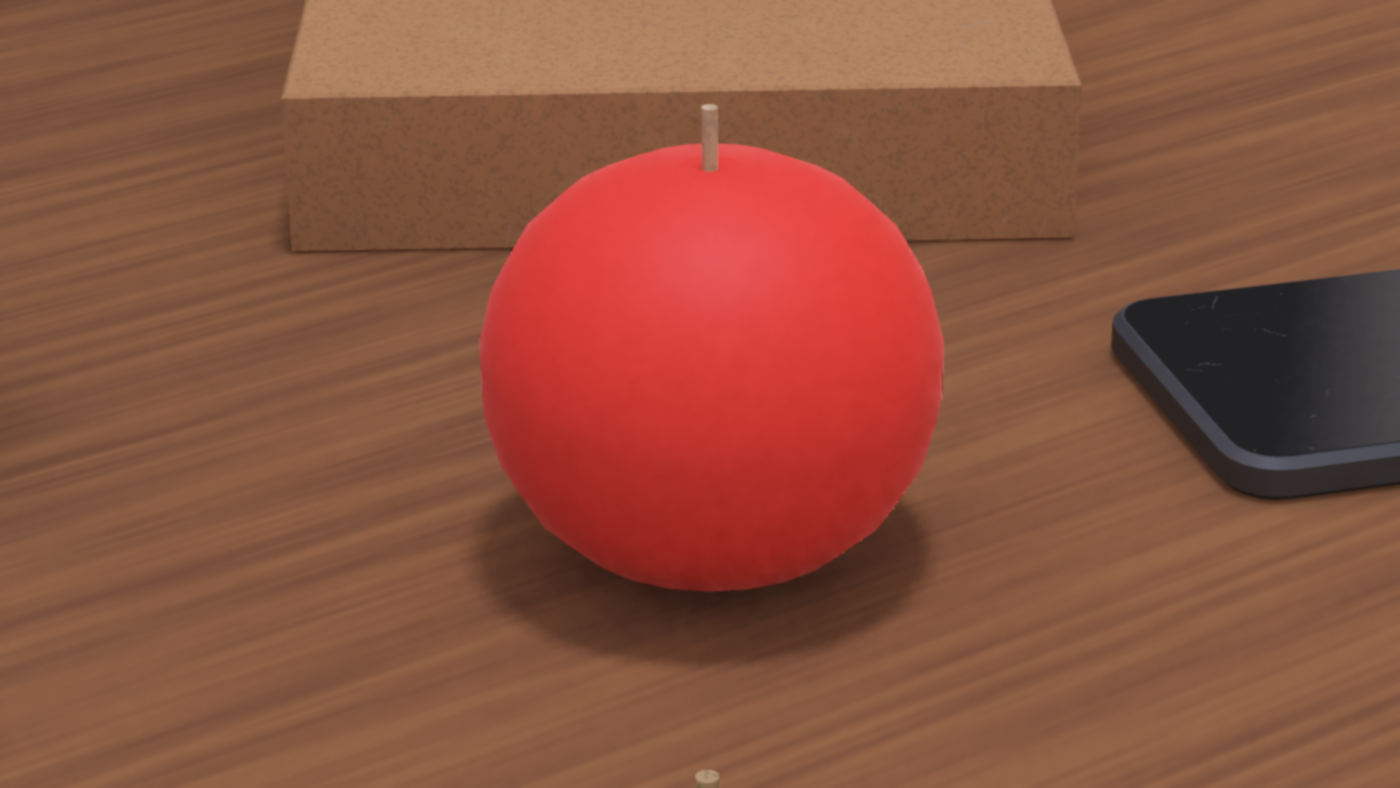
Prompt: What is the depth value of point (288, 694)?
Response: 48.8 centimeters

Prompt: Using depth, how far is point (831, 31) from point (318, 683)?
Response: 21.4 centimeters

Prompt: Checking: how far is point (1101, 93) from my camera right now?
Response: 70.9 centimeters

Prompt: How far back from the lens is point (318, 683)?
Response: 49.0 centimeters

Prompt: How much distance separates the camera from point (785, 59)?
Response: 63.4 centimeters

Prompt: Work out which of point (789, 310) and point (831, 31) is closer to the camera.
Response: Point (789, 310)

